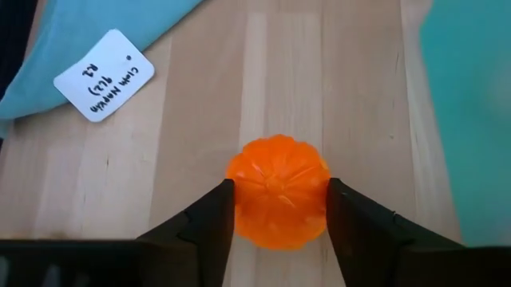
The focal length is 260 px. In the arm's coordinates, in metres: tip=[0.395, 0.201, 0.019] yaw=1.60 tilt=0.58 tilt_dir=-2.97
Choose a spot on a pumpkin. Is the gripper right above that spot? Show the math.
Pumpkin: pixel (279, 174)
Where the gripper would land: (281, 191)
Offset right in the image ~ -0.001 m
Offset up in the image ~ 0.007 m
Image right, in the arm's axes = (cos(yaw), sin(yaw)) = (cos(1.60), sin(1.60)) = (-0.029, 1.000)
Image up, in the arm's axes = (-sin(yaw), cos(yaw)) = (-1.000, -0.029)
Move = offset right * image right + offset up * image up = -0.001 * (-0.029, 1.000) + 0.007 * (-1.000, -0.029) = (-0.007, -0.001) m
New position = tip + move = (0.395, 0.201) + (-0.007, -0.001) = (0.388, 0.200) m
Length of the move = sqrt((-0.007)**2 + (-0.001)**2) = 0.007 m
Lined up (within 0.02 m)? 0.007 < 0.02, so yes
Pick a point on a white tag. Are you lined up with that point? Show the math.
White tag: pixel (98, 84)
Where the gripper would land: (281, 191)
Offset right in the image ~ -0.107 m
Offset up in the image ~ 0.064 m
Image right, in the arm's axes = (cos(yaw), sin(yaw)) = (cos(1.60), sin(1.60)) = (-0.029, 1.000)
Image up, in the arm's axes = (-sin(yaw), cos(yaw)) = (-1.000, -0.029)
Move = offset right * image right + offset up * image up = -0.107 * (-0.029, 1.000) + 0.064 * (-1.000, -0.029) = (-0.061, -0.109) m
New position = tip + move = (0.395, 0.201) + (-0.061, -0.109) = (0.334, 0.092) m
Length of the move = sqrt((-0.061)**2 + (-0.109)**2) = 0.125 m
Lined up (within 0.02 m)? 0.125 >= 0.02, so no
